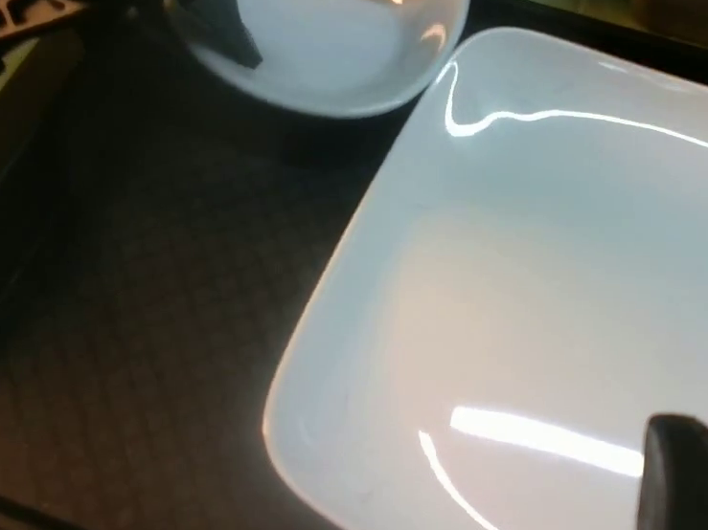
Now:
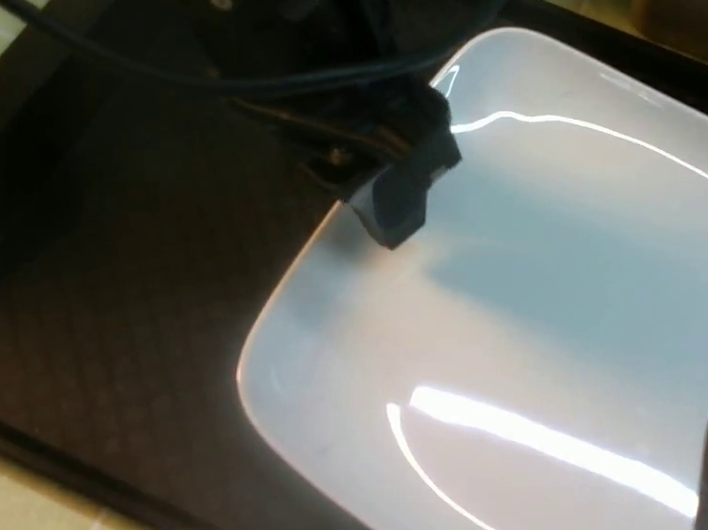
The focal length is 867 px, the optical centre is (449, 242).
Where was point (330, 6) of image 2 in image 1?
moved
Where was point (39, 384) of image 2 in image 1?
[46, 455]
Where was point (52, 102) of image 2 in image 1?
[37, 160]
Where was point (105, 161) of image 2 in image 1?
[98, 215]
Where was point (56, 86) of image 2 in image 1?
[39, 143]
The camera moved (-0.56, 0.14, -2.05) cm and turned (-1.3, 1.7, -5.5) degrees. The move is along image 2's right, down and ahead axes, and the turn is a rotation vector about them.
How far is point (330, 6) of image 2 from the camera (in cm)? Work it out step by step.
In image 1: it moved, so can't triangulate
Depth by eye ~ 26.1 cm
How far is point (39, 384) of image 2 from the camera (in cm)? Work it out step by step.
In image 1: (46, 455)
Lens distortion: small
Corrected for the turn = (46, 455) rotated by (1.3, -1.7, 5.5) degrees = (-2, 396)
Parallax in x = -2 - 39 = -41 px
Pixels from centre = -2 - 449 = -451 px
Depth = (focal length * move right - pixels from centre * move ahead) / parallax = (867 * (-0.56) - (-451) * (-2.05)) / (-41) = (-485.52 - 924.55) / (-41) = -1410.07 / (-41) = 34.4 cm
